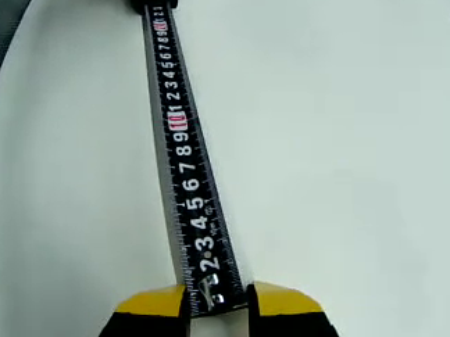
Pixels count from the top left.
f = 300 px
Across, is the tape measure near (x=193, y=212) bigger than 5 centimeters? Return JSON.
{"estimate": false}
Tell me the distance from the viewpoint to the tape measure near (x=193, y=212). [cm] Return JSON.
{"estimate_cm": 13.7}
